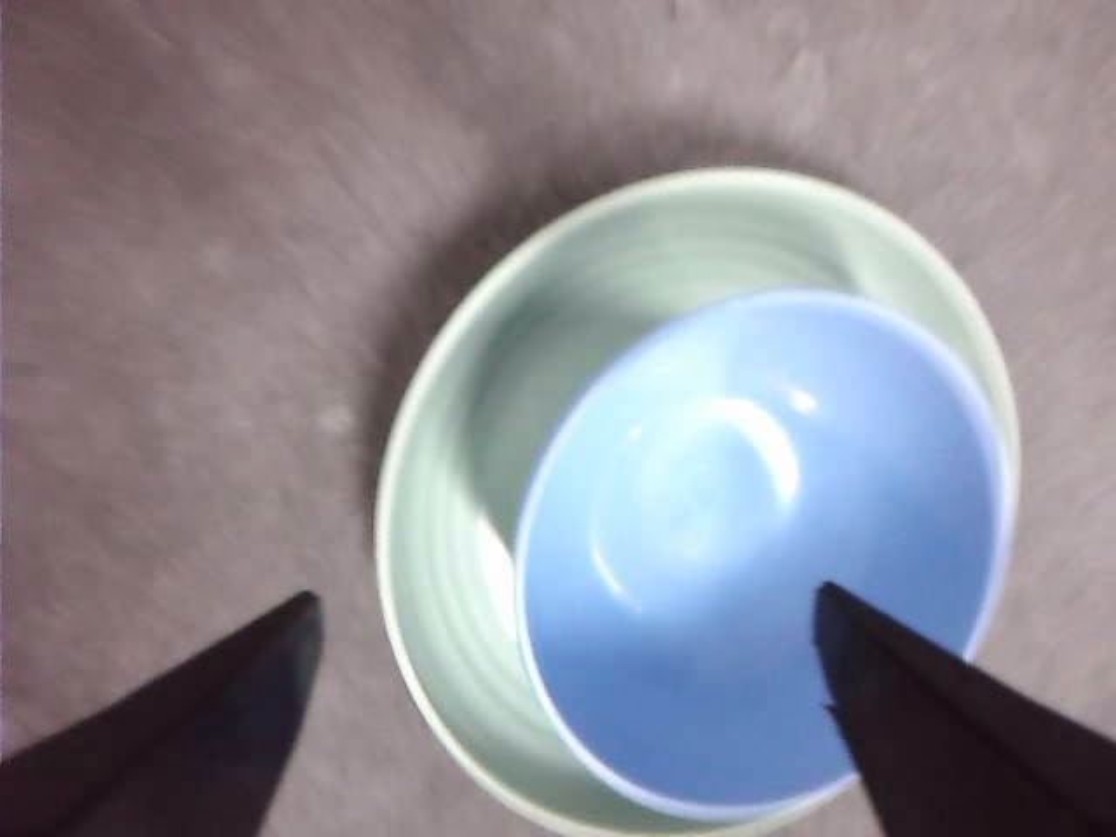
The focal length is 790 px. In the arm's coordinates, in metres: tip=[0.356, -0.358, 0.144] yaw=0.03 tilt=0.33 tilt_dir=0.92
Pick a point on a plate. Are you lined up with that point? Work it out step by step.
Plate: at (471, 471)
Going straight down, the gripper lands at: (520, 521)
Offset right in the image ≈ -0.006 m
Offset up in the image ≈ 0.002 m
Image right, in the arm's axes = (cos(yaw), sin(yaw)) = (cos(0.03), sin(0.03)) = (1.000, 0.030)
Image up, in the arm's axes = (-sin(yaw), cos(yaw)) = (-0.030, 1.000)
Move = offset right × image right + offset up × image up = -0.006 × (1.000, 0.030) + 0.002 × (-0.030, 1.000) = (-0.006, 0.002) m
Target = tip + move = (0.356, -0.358) + (-0.006, 0.002) = (0.350, -0.356) m
Length of the move = √((-0.006)² + 0.002²) = 0.006 m
Lined up (within 0.02 m)? 0.006 < 0.02, so yes
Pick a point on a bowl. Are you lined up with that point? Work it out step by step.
Bowl: at (759, 541)
Going straight down, the gripper lands at: (520, 521)
Offset right in the image ≈ 0.085 m
Offset up in the image ≈ -0.024 m
Image right, in the arm's axes = (cos(yaw), sin(yaw)) = (cos(0.03), sin(0.03)) = (1.000, 0.030)
Image up, in the arm's axes = (-sin(yaw), cos(yaw)) = (-0.030, 1.000)
Move = offset right × image right + offset up × image up = 0.085 × (1.000, 0.030) + (-0.024) × (-0.030, 1.000) = (0.086, -0.021) m
Target = tip + move = (0.356, -0.358) + (0.086, -0.021) = (0.442, -0.379) m
Length of the move = √(0.086² + (-0.021)²) = 0.089 m
Lined up (within 0.02 m)? 0.089 ≥ 0.02, so no
